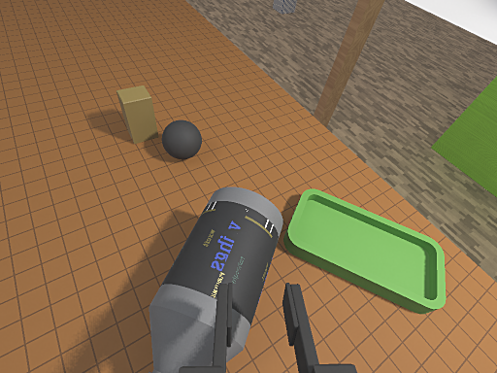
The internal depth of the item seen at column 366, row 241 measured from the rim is 0.4 in.
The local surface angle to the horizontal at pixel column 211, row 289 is 4 degrees.
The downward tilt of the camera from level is 52 degrees.
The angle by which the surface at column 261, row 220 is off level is 29 degrees.
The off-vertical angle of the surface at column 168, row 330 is 47 degrees.
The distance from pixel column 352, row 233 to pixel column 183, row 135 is 7.8 in.
